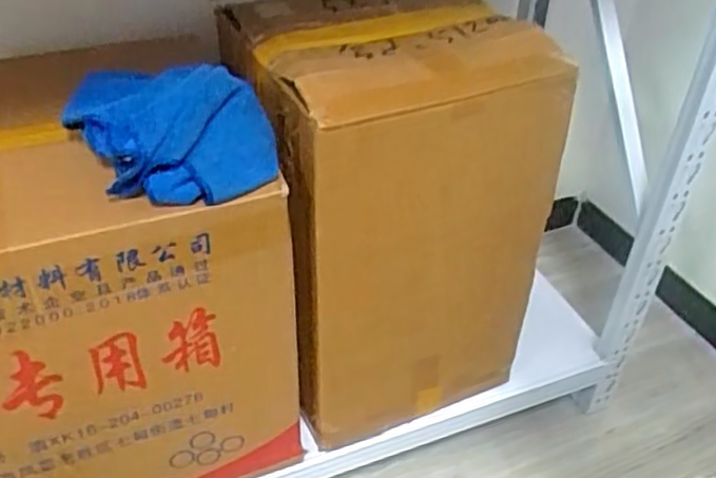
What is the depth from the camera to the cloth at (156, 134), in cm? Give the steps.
Edge pixels: (63, 126), (265, 112)
Actual size across the line of sight ≈ 20.0 cm
Size in the image = √((265 - 63)² + (126 - 112)²) = 202 px
Focal length ≈ 740 px
Distance from the camera = focal length · actual size / size in the image = 740 · 20.0 / 202 = 73.3 cm
